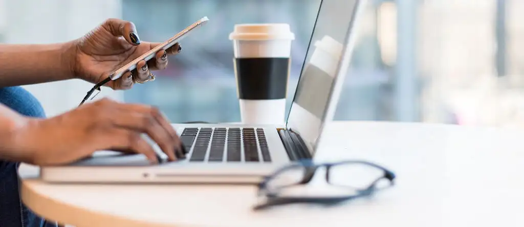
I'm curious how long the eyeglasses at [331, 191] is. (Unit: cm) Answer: 13 centimeters or so.
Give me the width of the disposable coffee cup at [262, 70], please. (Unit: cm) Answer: 9 centimeters or so.
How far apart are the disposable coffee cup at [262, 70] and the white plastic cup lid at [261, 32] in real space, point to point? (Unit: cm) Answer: roughly 6 centimeters
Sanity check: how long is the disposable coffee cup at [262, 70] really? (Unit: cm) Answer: I make the disposable coffee cup at [262, 70] about 16 centimeters.
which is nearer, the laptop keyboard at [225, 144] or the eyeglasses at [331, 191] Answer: The eyeglasses, it seems.
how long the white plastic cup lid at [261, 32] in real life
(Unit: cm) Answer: 10 centimeters, roughly.
